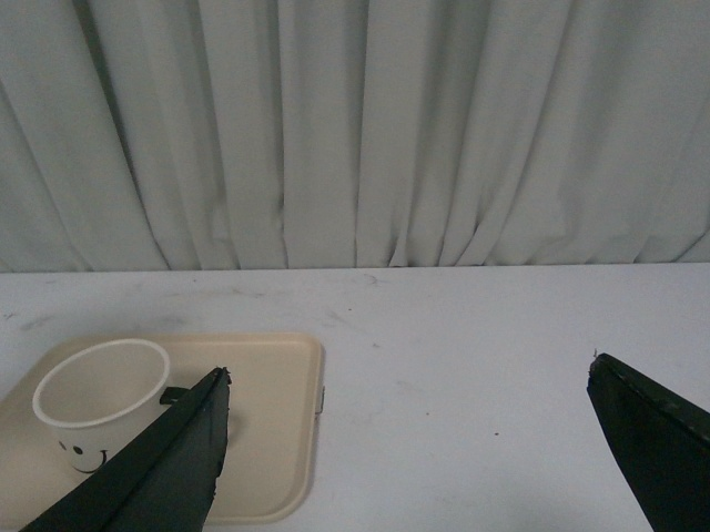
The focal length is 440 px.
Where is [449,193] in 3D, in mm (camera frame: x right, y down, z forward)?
(122, -101, 571)

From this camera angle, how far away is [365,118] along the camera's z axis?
501mm

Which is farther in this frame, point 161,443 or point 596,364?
point 596,364

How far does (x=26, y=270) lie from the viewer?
648mm

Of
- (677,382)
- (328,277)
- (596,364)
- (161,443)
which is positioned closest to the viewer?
(161,443)

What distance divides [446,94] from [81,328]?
20.48 inches

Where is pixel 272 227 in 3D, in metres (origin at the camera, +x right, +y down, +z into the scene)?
(-0.111, -0.058, 0.589)

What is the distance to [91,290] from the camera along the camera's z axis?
1.992 ft

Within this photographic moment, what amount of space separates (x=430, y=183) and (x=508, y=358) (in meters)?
0.234

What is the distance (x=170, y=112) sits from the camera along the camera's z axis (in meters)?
0.490

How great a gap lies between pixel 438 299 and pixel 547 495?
0.274 meters

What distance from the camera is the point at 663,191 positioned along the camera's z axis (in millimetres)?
571

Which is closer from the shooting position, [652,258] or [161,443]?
[161,443]

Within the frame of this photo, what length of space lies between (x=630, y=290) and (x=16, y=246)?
2.800ft

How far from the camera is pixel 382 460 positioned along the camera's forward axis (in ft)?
1.239

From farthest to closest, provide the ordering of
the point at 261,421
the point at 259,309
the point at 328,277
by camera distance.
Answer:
the point at 328,277 → the point at 259,309 → the point at 261,421

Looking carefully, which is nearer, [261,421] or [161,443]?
[161,443]

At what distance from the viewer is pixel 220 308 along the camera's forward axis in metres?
0.568

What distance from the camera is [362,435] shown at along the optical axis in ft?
1.312

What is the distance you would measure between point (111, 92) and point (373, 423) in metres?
0.468

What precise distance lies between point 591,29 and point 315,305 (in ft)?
1.439

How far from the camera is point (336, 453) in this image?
0.383 m

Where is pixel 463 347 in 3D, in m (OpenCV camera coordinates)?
(0.122, 0.086, 0.501)
